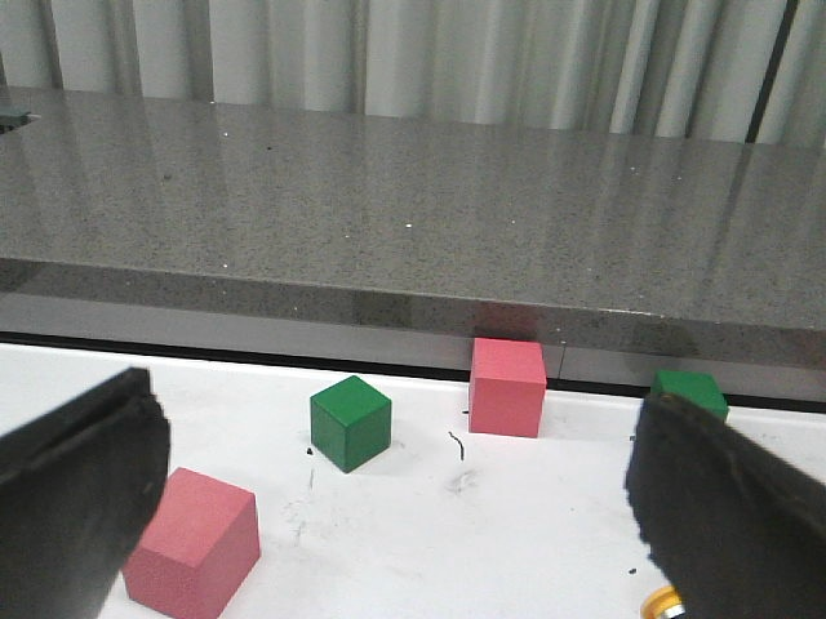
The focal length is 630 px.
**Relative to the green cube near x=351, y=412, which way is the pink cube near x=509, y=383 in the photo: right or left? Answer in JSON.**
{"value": "right"}

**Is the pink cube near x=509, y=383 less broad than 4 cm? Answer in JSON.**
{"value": false}

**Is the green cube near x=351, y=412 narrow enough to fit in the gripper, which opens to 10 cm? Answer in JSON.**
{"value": true}

